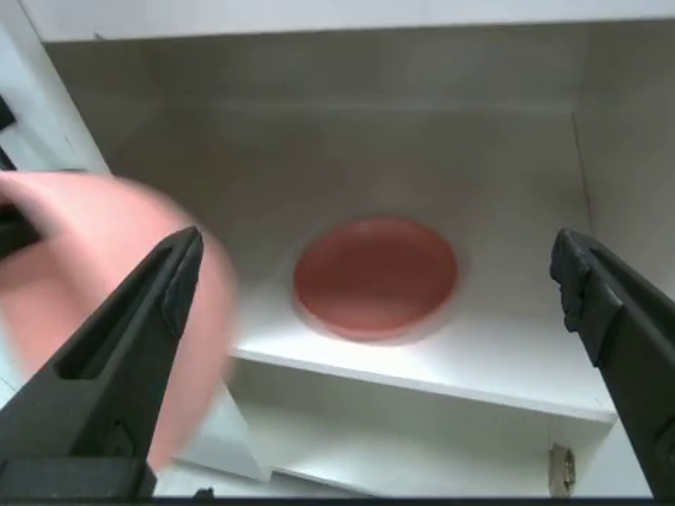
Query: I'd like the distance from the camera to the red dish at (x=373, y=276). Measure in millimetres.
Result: Approx. 445 millimetres.
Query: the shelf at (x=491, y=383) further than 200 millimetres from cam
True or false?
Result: True.
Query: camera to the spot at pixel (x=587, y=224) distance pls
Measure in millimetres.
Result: Approx. 465 millimetres.
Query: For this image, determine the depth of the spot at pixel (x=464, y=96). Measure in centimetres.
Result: Approx. 66.7 centimetres.
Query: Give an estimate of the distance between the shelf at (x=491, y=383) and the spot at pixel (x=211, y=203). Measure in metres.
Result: Approx. 0.398 metres.
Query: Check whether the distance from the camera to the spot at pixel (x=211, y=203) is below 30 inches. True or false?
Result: True.
